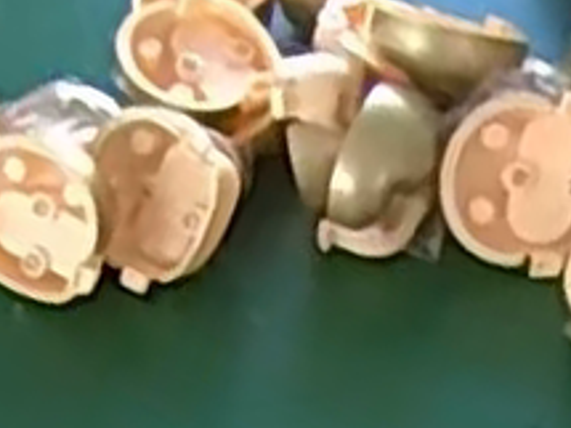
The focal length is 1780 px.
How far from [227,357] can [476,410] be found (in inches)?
2.94

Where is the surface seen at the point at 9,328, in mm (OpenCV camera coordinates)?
(-82, 34, 525)

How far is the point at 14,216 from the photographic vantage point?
20.75 inches

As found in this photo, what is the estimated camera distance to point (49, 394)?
510mm

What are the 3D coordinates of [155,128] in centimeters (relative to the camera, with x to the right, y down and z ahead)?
(-3.8, -2.5, 52.6)

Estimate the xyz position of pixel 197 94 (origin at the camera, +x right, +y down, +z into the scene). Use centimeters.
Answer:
(-2.7, -3.6, 54.2)

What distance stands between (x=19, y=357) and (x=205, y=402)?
0.192 ft

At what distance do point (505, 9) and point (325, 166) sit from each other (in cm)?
14.2

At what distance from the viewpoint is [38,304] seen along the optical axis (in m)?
0.524

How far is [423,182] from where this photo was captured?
511 millimetres

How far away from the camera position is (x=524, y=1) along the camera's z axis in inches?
24.51

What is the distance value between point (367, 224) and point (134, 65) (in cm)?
9.2

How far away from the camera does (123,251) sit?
1.722 feet

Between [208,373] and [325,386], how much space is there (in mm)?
34

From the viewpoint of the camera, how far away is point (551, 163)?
1.685 ft

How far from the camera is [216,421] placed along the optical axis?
0.497 m

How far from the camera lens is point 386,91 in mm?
513
